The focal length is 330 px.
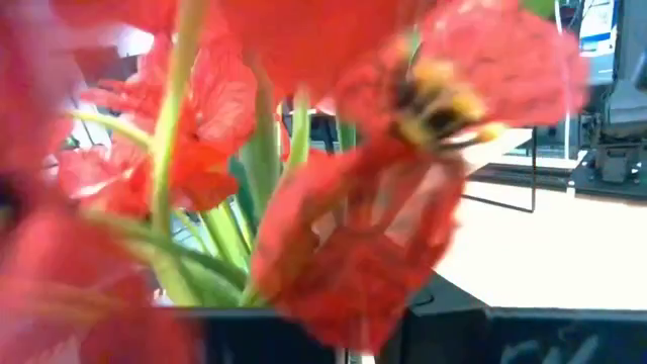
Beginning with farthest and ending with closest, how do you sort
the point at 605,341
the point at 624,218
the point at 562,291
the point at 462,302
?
the point at 624,218 → the point at 562,291 → the point at 462,302 → the point at 605,341

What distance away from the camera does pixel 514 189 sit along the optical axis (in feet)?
2.137

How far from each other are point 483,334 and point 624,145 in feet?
2.299

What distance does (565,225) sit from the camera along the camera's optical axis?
0.505 m

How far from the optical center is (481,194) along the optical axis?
66.2cm

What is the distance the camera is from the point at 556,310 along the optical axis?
0.035 meters

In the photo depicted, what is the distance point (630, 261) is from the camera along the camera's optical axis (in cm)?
40.9

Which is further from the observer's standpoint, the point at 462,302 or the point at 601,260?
the point at 601,260

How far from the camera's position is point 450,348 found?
0.045 meters

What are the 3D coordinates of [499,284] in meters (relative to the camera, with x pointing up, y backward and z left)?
(-0.128, -0.419, -0.224)

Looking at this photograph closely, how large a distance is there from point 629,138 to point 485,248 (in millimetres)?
303

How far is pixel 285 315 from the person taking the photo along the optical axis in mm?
34

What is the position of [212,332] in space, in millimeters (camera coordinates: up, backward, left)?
(-16, -35, 12)

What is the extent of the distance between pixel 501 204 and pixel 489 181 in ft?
0.377

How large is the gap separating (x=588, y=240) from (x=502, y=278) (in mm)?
154

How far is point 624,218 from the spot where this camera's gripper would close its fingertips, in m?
0.587

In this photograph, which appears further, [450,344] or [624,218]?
[624,218]

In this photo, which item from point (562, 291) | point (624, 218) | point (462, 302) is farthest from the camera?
point (624, 218)

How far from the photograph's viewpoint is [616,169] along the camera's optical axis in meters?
0.557

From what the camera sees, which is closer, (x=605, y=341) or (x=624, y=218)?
(x=605, y=341)

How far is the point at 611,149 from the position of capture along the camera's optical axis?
554mm

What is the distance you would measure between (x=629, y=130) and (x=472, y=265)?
344mm

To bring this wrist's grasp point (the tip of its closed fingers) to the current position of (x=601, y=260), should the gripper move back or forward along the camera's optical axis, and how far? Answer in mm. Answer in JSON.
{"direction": "forward", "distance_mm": 312}

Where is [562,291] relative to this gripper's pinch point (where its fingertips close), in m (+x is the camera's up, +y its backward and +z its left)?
(-0.108, -0.277, -0.272)

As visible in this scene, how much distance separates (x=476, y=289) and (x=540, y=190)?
0.329 metres

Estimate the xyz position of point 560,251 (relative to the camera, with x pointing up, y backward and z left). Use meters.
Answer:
(-0.093, -0.455, -0.329)

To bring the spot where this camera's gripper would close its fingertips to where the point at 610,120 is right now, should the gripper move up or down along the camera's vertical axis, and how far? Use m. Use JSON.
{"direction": "up", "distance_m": 0.123}
